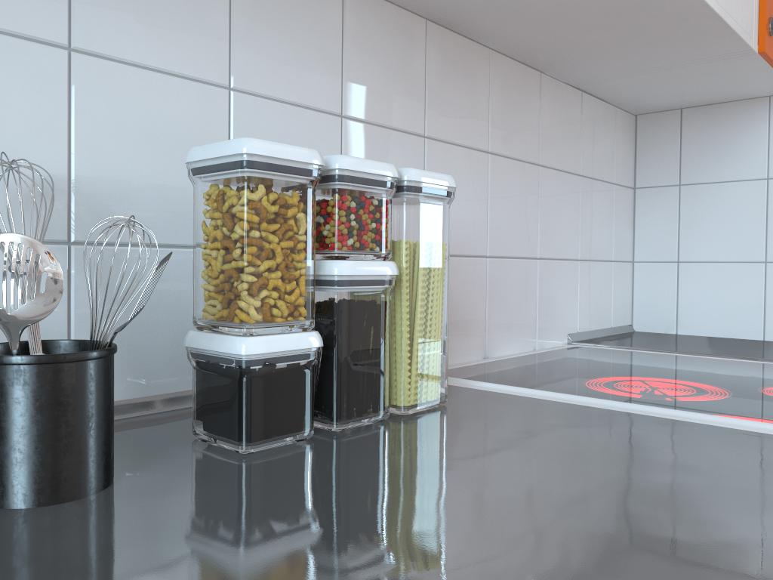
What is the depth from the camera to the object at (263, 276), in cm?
67.9
